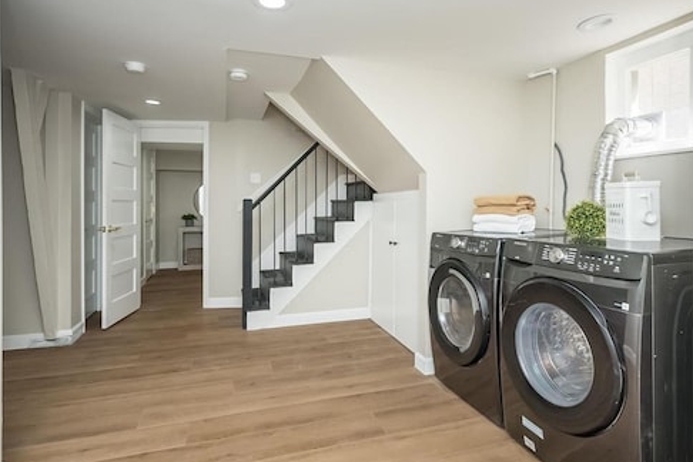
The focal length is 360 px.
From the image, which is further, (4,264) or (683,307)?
(4,264)

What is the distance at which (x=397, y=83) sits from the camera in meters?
2.35

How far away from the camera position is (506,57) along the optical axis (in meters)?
2.20

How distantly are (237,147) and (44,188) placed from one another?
183 cm

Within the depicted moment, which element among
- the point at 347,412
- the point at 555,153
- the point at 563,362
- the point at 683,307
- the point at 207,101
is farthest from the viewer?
the point at 207,101

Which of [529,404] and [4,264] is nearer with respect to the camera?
[529,404]

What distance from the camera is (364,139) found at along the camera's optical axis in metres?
2.66

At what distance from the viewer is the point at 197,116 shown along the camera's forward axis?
3605 millimetres

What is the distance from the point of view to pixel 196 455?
1.56 metres

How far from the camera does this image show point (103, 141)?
300cm

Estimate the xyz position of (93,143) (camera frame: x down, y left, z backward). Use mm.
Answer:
(-861, 2486, -3390)

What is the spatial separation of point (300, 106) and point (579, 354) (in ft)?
8.12

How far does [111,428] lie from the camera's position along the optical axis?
68.1 inches

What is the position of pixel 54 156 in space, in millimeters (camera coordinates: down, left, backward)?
(-589, 2296, -2706)

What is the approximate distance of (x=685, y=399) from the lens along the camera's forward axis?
49.6 inches

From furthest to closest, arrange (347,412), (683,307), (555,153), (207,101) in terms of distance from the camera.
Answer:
(207,101) → (555,153) → (347,412) → (683,307)

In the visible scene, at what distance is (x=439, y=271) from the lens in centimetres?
218

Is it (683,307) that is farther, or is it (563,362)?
(563,362)

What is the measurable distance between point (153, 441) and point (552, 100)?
3023 millimetres

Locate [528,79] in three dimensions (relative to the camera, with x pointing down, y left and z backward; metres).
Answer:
(-1.08, -1.28, -2.58)

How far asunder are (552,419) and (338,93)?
2.12 m

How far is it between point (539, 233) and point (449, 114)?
964 mm

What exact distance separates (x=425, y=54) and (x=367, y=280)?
82.3 inches
